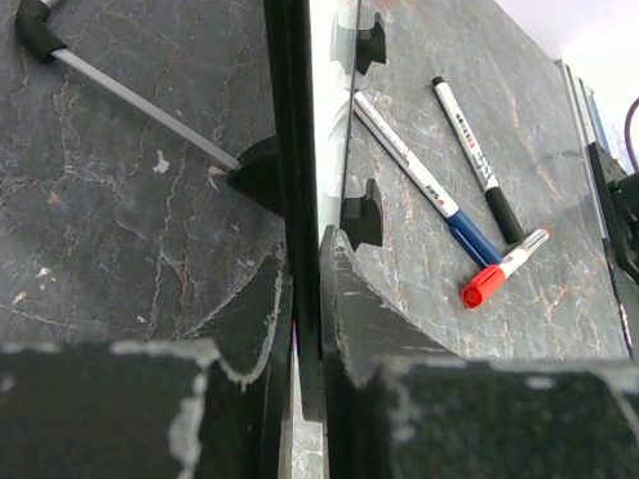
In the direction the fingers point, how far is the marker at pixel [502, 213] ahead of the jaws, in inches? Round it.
6 in.

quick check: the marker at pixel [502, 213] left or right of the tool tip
Right.

